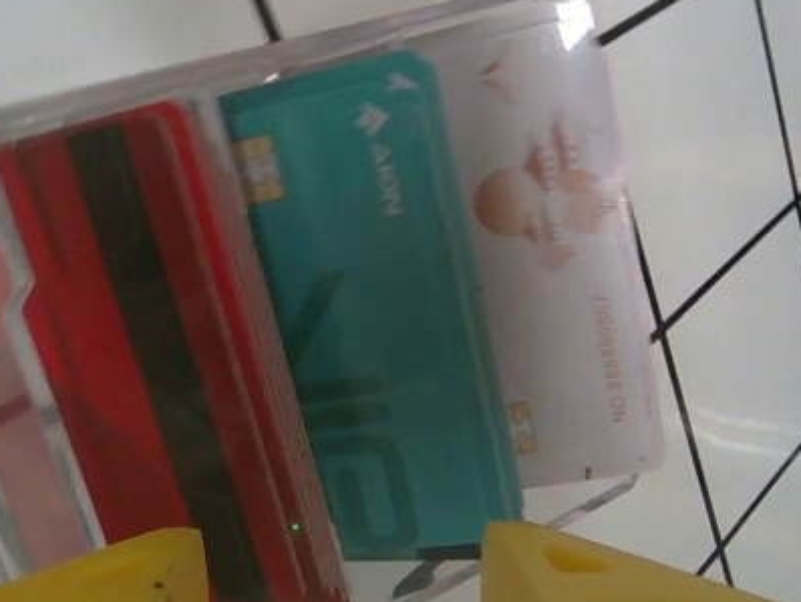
Prompt: fingers to the credit cards at pixel (349, 325) how far
[A] 0.036 metres [B] 0.051 metres [C] 0.073 metres [D] 0.104 metres
Response: [B] 0.051 metres

